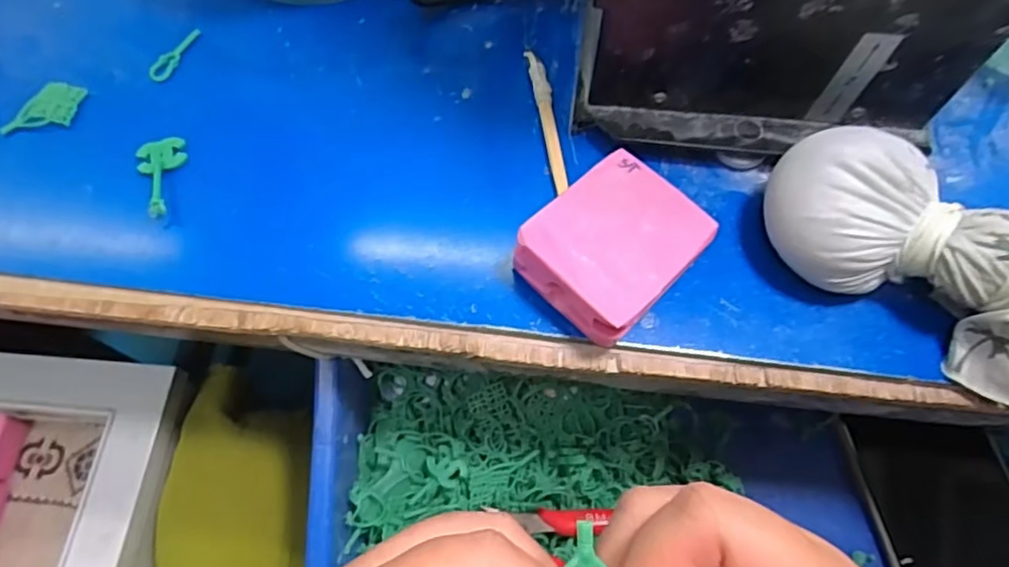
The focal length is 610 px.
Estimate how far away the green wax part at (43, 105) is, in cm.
33.1
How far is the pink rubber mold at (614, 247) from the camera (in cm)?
25.9
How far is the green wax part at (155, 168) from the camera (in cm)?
30.1
